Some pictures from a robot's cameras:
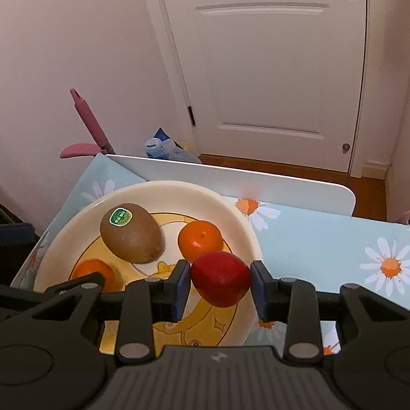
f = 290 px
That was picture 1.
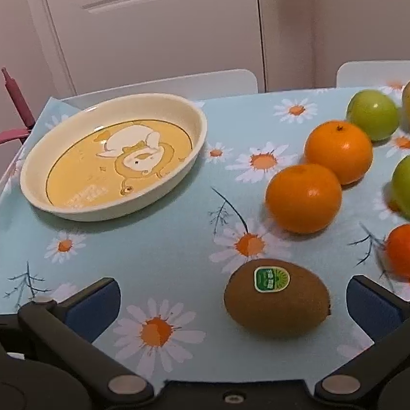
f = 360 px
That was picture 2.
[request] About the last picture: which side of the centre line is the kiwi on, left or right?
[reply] Right
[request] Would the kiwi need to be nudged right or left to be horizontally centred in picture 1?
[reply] Right
